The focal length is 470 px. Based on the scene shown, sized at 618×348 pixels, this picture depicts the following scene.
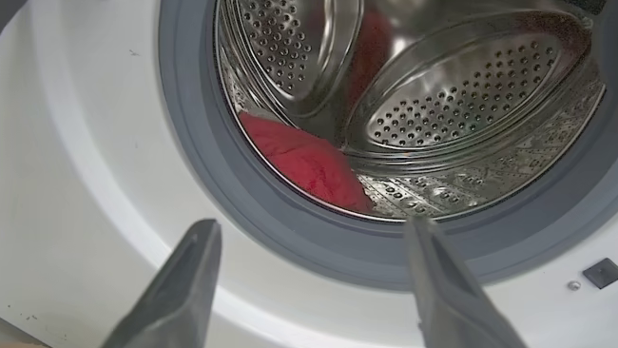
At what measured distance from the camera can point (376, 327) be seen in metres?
0.42

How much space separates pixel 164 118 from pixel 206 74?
0.05m

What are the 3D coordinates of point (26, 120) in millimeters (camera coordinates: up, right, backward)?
(39, -210, -356)

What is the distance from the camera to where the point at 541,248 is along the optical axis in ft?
1.15

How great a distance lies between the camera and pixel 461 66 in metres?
0.68

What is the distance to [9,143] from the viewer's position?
14.57 inches

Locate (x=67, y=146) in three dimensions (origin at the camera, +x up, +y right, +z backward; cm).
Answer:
(2.0, -18.3, -36.3)

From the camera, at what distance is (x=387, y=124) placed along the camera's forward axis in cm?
73.9

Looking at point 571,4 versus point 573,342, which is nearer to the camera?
point 573,342

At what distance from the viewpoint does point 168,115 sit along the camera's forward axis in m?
0.36

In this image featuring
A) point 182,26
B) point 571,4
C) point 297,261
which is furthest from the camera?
point 571,4

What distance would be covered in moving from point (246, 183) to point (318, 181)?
5.95 inches

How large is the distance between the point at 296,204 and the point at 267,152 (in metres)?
0.09

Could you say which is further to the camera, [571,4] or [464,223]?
[571,4]

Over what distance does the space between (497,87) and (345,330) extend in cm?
44.7

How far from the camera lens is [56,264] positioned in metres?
0.43

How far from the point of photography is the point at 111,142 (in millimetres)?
375
